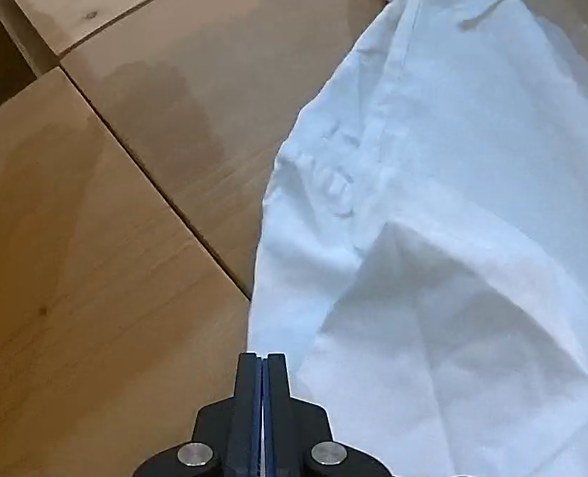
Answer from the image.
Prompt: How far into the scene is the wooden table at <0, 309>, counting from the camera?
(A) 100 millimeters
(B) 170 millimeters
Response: (B) 170 millimeters

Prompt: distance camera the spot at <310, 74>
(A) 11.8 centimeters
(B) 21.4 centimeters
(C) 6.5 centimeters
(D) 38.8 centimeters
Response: (B) 21.4 centimeters

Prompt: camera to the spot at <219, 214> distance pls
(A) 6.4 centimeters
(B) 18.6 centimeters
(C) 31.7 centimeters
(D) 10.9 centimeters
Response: (B) 18.6 centimeters

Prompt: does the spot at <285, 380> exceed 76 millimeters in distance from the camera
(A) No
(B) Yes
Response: (B) Yes

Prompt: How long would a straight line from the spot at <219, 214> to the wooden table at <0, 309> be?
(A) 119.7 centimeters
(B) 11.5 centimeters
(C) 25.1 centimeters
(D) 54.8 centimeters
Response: (B) 11.5 centimeters

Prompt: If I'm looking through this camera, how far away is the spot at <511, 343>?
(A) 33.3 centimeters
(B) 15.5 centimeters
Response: (B) 15.5 centimeters

